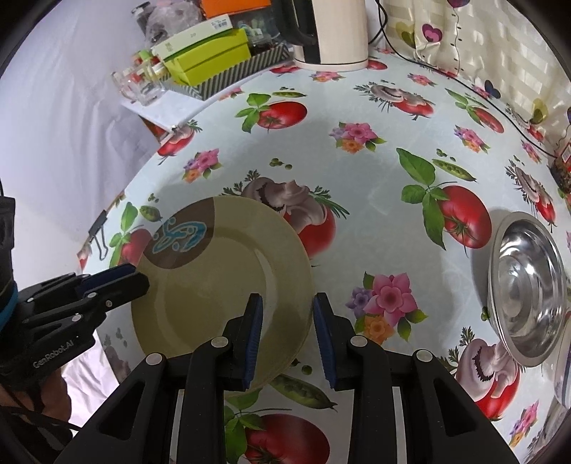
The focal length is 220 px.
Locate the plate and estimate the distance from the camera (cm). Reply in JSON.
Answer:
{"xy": [213, 285], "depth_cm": 14.9}

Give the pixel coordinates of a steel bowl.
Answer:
(527, 285)

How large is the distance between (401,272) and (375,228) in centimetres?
4.1

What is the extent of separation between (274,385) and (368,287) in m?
0.10

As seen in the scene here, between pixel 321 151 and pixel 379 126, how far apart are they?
8.3 centimetres

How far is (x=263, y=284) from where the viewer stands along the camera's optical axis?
5.50 inches

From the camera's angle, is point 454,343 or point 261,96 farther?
point 261,96

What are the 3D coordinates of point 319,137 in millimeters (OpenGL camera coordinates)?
(38, 115, -219)

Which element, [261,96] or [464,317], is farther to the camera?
[261,96]

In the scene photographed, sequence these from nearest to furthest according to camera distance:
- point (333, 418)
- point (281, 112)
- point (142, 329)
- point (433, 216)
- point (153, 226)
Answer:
point (333, 418) < point (142, 329) < point (433, 216) < point (153, 226) < point (281, 112)

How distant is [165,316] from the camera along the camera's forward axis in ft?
0.47

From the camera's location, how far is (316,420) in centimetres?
11.8

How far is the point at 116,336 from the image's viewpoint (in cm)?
17.3

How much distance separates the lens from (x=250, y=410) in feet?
0.42

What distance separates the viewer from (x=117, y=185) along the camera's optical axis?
0.83 m

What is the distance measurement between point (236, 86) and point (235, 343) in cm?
43.0

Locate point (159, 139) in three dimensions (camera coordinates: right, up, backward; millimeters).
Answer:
(-569, 468, -800)

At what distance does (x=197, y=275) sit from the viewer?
15.2 centimetres

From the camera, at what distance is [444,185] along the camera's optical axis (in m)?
0.17
